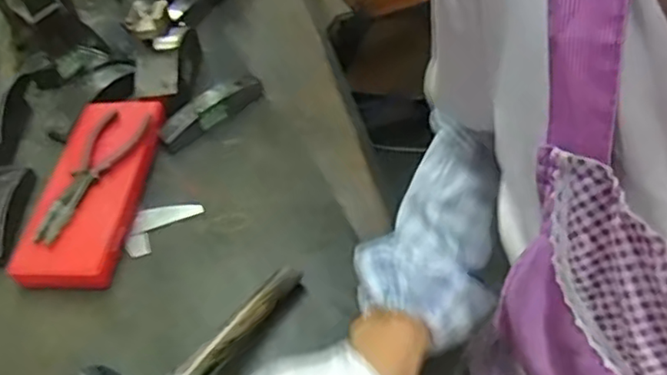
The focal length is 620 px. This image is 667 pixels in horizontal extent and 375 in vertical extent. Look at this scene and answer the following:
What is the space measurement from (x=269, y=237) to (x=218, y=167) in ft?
0.415

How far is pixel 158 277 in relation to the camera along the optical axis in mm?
590

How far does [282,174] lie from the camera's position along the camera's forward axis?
67.9cm

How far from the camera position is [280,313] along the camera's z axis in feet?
1.782

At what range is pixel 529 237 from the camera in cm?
32.6

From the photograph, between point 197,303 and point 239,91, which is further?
point 239,91

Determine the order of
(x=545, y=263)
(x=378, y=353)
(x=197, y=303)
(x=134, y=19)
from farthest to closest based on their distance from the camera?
1. (x=134, y=19)
2. (x=197, y=303)
3. (x=378, y=353)
4. (x=545, y=263)

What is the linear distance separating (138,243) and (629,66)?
49.8cm

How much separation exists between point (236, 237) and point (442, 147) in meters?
0.226

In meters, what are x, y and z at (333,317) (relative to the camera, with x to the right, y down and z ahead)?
(0.000, 0.115, 0.537)

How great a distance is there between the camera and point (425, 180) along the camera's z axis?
0.487m

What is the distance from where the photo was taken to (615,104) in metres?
0.247

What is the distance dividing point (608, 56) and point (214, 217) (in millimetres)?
459

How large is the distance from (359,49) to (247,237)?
1.289 meters

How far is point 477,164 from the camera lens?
0.456 meters

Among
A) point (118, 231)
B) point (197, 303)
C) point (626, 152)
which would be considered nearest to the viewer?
point (626, 152)

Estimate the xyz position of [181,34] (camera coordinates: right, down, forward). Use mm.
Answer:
(-195, -194, 794)

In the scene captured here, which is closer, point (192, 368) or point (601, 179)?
point (601, 179)

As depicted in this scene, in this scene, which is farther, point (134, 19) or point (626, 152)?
point (134, 19)

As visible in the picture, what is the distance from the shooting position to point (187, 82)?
0.794m

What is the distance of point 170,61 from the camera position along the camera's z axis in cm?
76.5

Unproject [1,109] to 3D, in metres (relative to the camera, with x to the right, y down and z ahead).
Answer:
(-0.407, -0.096, 0.738)

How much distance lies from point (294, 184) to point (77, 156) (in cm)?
24.6
